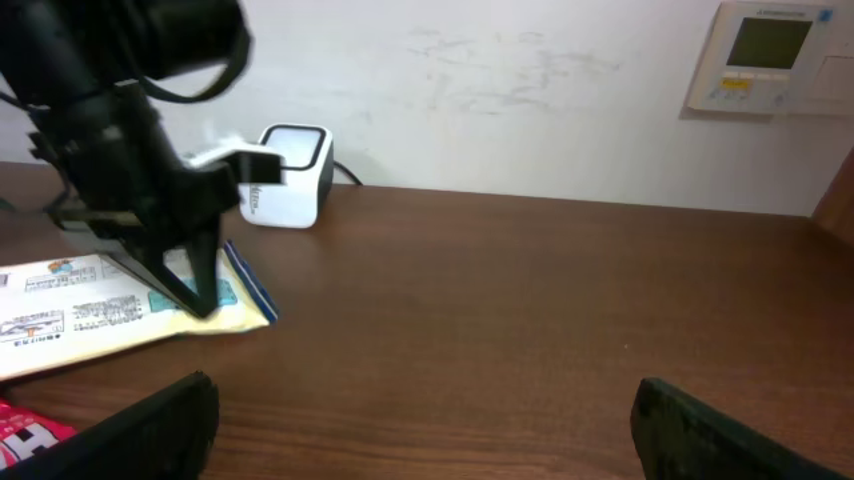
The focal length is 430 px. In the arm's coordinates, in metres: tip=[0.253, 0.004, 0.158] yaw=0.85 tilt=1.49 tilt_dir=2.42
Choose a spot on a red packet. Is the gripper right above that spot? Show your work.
Red packet: at (31, 434)
Spot straight below the gripper: below the image
Gap right in the image ≈ -0.211 m
Gap up in the image ≈ 0.087 m
Image right, in the arm's axes = (cos(yaw), sin(yaw)) = (cos(0.85), sin(0.85)) = (0.660, 0.751)
Image up, in the arm's axes = (-sin(yaw), cos(yaw)) = (-0.751, 0.660)
Move = gap right × image right + gap up × image up = -0.211 × (0.660, 0.751) + 0.087 × (-0.751, 0.660) = (-0.205, -0.101) m
Goal = tip + move = (0.253, 0.004) + (-0.205, -0.101) = (0.048, -0.097) m
Length of the move = √((-0.205)² + (-0.101)²) = 0.229 m
Lined up (within 0.02 m)? 0.229 ≥ 0.02, so no
